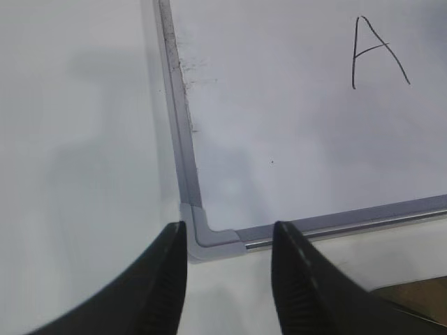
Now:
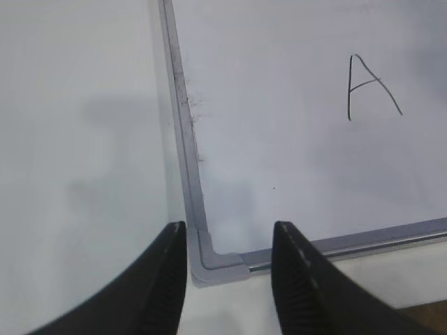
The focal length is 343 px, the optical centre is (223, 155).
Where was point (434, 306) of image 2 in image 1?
[432, 283]
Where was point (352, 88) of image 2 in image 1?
[357, 53]
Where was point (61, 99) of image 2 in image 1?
[41, 61]
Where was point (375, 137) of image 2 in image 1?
[380, 107]
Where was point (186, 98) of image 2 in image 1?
[178, 62]
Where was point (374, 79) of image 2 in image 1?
[381, 44]
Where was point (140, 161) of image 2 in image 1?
[129, 131]
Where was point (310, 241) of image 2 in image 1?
[309, 217]
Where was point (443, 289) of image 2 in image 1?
[442, 266]
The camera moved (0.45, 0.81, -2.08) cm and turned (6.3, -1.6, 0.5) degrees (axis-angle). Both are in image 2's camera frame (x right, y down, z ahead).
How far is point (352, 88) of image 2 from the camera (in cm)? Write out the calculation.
Match in image 1: (357, 53)
Lens distortion: small
Without the rotation = (357, 53) rotated by (-6.3, 1.6, -0.5) degrees = (364, 91)
Parallax in x = 364 - 352 = 12 px
Pixels from centre = 364 - 223 = 141 px
Depth = (focal length × move right - pixels from centre × move ahead) / parallax = (343 × 0.45 - 141 × (-2.08)) / 12 = (154.35 - (-293.28)) / 12 = 447.63 / 12 = 37.3 cm
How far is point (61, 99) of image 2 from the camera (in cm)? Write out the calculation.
Match in image 1: (41, 61)
Lens distortion: small
Without the rotation = (41, 61) rotated by (-6.3, 1.6, -0.5) degrees = (56, 103)
Parallax in x = 56 - 61 = -5 px, too small to triangulate
Depth ≈ 39.1 cm
